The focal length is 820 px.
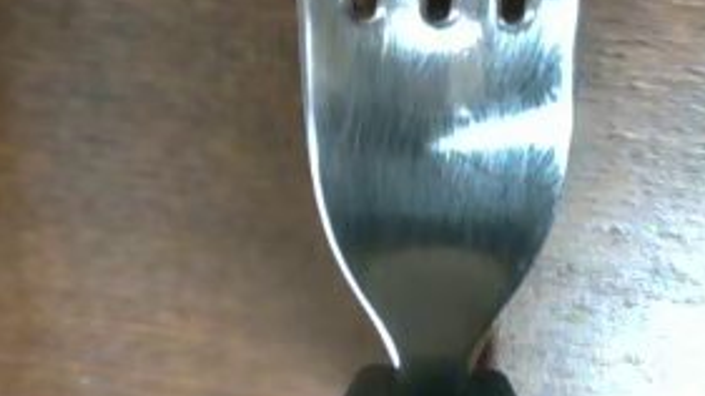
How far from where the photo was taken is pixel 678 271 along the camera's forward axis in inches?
3.52

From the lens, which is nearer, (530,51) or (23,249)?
(530,51)

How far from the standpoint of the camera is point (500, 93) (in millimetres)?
78

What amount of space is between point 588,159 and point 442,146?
16mm

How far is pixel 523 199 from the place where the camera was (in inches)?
3.25

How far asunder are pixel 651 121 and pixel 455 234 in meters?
0.023

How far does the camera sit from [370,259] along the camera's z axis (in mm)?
86

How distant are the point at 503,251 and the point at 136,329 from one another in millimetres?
48

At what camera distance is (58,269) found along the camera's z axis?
0.103 m

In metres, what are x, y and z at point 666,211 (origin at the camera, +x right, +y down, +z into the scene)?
(0.034, 0.001, 0.086)

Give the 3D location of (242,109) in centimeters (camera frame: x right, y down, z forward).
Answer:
(-1.2, -1.0, 8.8)

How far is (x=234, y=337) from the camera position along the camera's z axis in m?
0.104

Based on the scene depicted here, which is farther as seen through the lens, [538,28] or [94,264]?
[94,264]

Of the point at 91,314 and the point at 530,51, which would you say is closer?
the point at 530,51

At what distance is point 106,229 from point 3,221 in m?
0.012

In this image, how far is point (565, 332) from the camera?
0.096m

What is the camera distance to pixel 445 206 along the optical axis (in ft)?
0.272

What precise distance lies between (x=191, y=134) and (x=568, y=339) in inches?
1.95

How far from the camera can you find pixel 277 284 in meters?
0.099

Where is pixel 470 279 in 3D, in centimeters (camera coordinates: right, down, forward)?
(1.3, 0.8, 8.6)
